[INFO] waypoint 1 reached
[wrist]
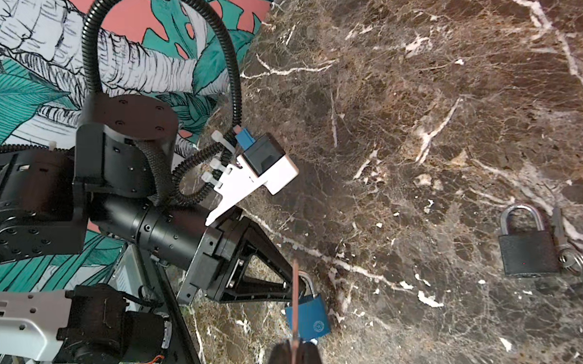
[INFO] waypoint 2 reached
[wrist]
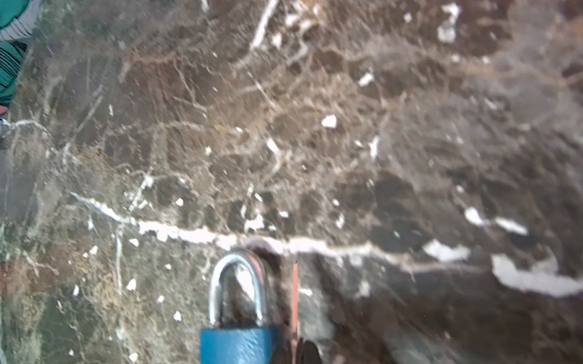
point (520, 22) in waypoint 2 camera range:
9.5 cm
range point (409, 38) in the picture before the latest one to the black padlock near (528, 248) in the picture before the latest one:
25.8 cm
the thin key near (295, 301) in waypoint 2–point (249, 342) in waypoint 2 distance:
2.1 cm
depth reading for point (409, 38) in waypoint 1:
38.5 cm
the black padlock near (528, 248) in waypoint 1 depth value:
23.0 cm
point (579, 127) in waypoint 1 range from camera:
24.3 cm
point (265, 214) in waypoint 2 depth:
13.9 cm
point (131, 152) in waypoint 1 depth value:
23.8 cm
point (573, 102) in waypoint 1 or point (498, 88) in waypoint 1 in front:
Point (573, 102) in waypoint 1
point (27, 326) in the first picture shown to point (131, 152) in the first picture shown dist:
27.7 cm
